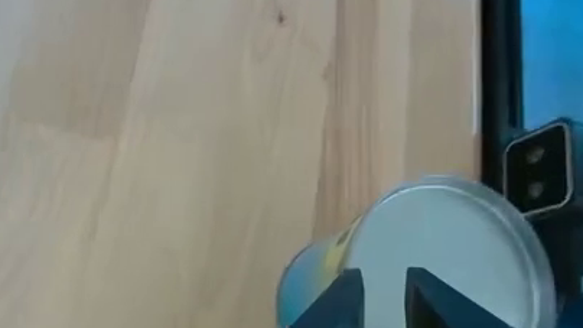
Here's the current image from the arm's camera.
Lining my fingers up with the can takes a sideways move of 2 cm right.
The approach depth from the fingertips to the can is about 3 cm.
